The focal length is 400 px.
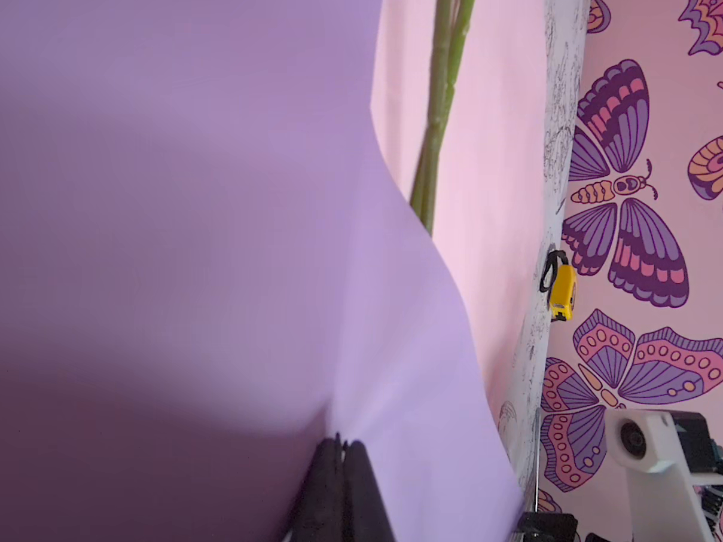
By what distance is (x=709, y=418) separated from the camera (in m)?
0.566

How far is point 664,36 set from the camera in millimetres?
553

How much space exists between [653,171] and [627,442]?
0.448 m

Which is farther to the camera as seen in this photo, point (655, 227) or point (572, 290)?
point (655, 227)

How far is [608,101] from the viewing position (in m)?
0.592

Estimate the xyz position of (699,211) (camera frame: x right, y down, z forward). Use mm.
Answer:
(447, -76, 553)

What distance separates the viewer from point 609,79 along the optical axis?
589mm

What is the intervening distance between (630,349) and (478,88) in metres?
0.581

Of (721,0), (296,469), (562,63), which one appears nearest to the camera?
(296,469)

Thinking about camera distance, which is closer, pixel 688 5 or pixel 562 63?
pixel 562 63

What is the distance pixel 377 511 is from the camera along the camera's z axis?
0.241 feet

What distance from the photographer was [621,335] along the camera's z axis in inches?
23.89

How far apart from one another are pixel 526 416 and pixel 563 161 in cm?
28.9

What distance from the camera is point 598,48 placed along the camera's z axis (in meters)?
0.592

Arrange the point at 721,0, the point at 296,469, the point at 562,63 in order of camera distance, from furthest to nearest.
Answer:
the point at 721,0, the point at 562,63, the point at 296,469

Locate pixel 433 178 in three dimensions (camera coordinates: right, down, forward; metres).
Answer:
(0.021, -0.027, 0.122)

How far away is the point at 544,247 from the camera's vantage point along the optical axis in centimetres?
43.1

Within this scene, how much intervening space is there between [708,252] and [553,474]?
1.218ft

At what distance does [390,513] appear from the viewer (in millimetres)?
142

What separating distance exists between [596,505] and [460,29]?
71.7cm

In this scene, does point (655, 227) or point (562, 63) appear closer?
point (562, 63)

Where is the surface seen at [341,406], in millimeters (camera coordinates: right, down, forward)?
(-5, 31, 104)

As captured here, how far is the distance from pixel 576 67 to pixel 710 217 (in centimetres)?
26.2
